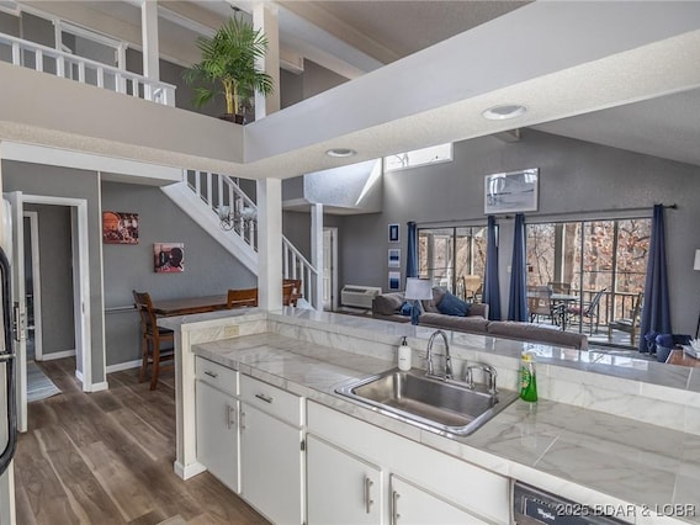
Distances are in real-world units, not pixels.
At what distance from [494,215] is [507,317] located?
208 centimetres

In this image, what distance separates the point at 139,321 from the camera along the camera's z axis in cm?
509

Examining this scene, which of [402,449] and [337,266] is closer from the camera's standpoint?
[402,449]

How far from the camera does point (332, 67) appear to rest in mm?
4823

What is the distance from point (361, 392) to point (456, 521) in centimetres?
69

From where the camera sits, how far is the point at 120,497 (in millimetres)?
2411

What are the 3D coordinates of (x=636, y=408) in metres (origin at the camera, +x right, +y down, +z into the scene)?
(1.10, 0.56, 1.51)

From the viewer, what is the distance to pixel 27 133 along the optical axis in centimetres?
184

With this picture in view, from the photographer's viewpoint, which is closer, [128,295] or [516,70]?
[516,70]

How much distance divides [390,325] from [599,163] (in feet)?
20.3

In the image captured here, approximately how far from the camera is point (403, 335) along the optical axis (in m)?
2.25

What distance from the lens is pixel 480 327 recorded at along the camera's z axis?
4394mm

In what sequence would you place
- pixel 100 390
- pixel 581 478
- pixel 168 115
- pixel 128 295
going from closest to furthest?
1. pixel 581 478
2. pixel 168 115
3. pixel 100 390
4. pixel 128 295

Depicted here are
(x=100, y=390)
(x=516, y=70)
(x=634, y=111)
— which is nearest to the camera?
(x=516, y=70)

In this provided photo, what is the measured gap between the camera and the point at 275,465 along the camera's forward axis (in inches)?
80.5

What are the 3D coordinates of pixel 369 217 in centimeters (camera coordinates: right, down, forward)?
(49, -118, 1009)

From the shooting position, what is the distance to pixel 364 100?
1824mm

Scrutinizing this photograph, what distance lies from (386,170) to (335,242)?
7.72 ft

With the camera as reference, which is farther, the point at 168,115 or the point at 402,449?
the point at 168,115

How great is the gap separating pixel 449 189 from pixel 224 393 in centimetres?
737

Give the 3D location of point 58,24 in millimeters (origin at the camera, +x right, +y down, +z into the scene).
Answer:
(-3512, -2873, 4522)

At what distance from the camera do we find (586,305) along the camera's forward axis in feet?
23.7

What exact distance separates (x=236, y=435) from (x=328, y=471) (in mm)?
780
